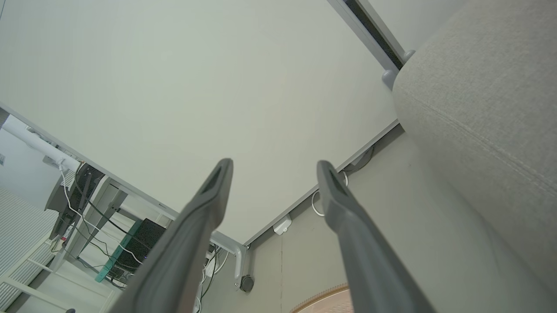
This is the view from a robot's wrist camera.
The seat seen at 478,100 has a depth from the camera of 23.2 centimetres.
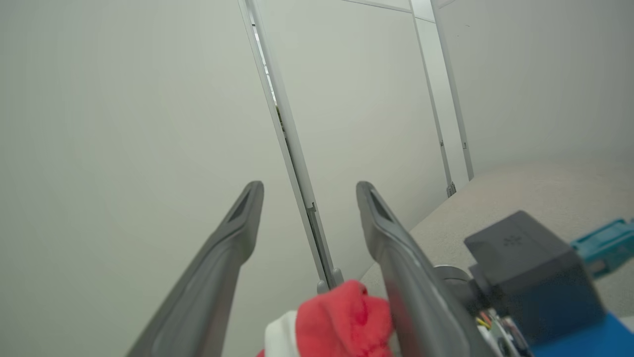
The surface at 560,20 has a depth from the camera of 87.9 centimetres.
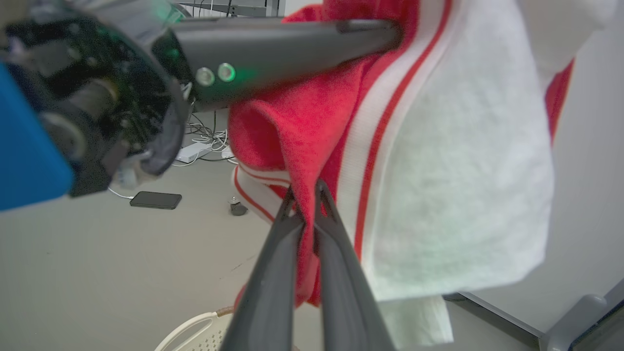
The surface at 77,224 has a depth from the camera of 74.6 centimetres.
